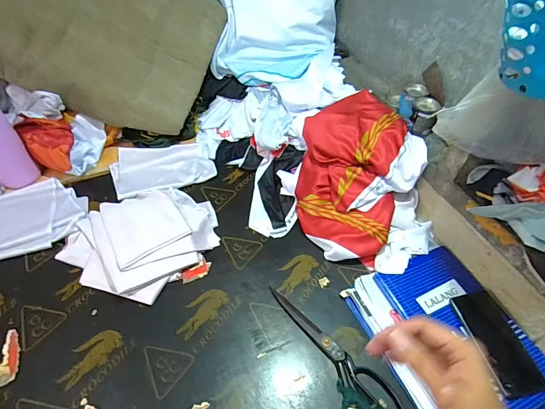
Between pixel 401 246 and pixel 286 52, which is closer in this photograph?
pixel 401 246

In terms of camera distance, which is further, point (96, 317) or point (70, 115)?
point (70, 115)

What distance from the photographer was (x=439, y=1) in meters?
0.603

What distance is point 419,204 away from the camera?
0.728m

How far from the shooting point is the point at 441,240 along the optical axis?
70.0 cm

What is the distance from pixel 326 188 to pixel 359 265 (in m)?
0.179

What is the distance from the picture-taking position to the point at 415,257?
0.669 meters

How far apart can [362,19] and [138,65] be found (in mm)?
552

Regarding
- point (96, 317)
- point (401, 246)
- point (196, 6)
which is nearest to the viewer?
point (96, 317)

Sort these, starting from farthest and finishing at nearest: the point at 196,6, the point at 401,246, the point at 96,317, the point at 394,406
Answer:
the point at 196,6 → the point at 401,246 → the point at 96,317 → the point at 394,406

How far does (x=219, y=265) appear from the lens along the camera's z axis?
0.692m

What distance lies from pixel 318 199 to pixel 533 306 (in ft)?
1.383

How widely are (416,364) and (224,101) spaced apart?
80.6cm

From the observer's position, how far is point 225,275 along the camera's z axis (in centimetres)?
67.7

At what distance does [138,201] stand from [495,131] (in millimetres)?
704

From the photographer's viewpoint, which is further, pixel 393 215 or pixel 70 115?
pixel 70 115

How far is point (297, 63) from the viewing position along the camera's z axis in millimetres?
851

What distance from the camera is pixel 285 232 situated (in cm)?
74.6

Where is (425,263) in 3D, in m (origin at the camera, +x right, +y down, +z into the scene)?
(0.305, 0.118, 0.661)

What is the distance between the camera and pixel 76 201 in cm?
78.8

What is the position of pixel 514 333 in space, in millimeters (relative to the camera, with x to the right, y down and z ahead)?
(419, 224, 574)

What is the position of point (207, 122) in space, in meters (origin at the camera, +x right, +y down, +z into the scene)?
(-0.180, -0.228, 0.924)

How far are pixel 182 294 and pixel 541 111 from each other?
658 millimetres
